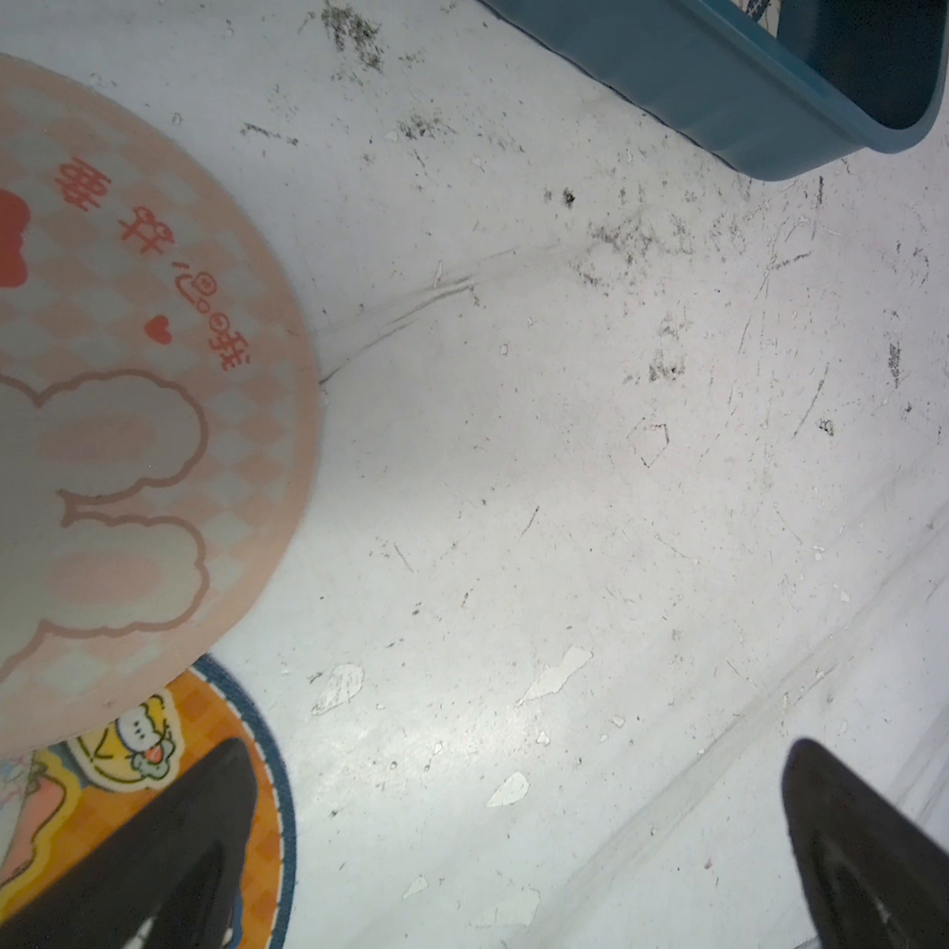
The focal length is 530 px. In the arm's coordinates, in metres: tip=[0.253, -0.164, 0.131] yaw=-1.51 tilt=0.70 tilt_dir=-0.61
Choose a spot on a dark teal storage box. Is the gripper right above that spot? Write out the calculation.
Dark teal storage box: pixel (820, 90)
Where the gripper would land: (385, 632)
Offset right in the picture: about 0.140 m
Offset up in the picture: about 0.190 m
Picture right, in the arm's axes = (cos(yaw), sin(yaw)) = (cos(-1.51), sin(-1.51)) = (0.061, -0.998)
Picture up, in the arm's axes = (-sin(yaw), cos(yaw)) = (0.998, 0.061)
Move = offset right * picture right + offset up * picture up = 0.140 * (0.061, -0.998) + 0.190 * (0.998, 0.061) = (0.198, -0.128) m
New position = tip + move = (0.253, -0.164) + (0.198, -0.128) = (0.451, -0.292) m
Length of the move = sqrt(0.198^2 + (-0.128)^2) = 0.236 m
Lined up (within 0.02 m)? 0.236 >= 0.02, so no
